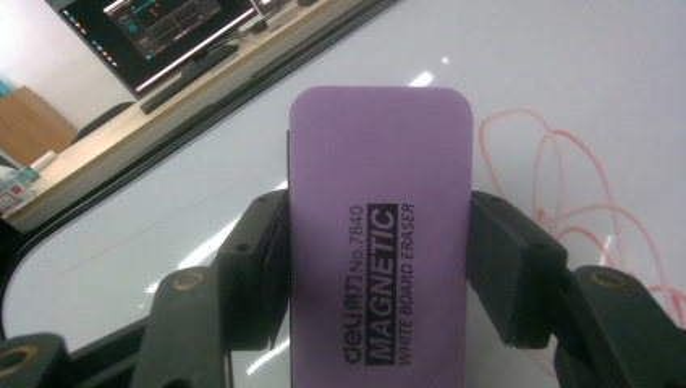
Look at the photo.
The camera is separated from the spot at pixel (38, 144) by 3.435 metres.
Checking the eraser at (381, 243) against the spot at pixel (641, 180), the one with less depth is the eraser at (381, 243).
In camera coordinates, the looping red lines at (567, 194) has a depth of 0.138 metres.
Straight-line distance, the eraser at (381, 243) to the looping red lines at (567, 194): 0.093 metres.
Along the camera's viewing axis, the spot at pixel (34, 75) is 3.275 metres out.
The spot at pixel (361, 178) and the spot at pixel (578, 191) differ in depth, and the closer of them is the spot at pixel (361, 178).
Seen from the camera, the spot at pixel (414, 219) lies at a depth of 0.090 metres.
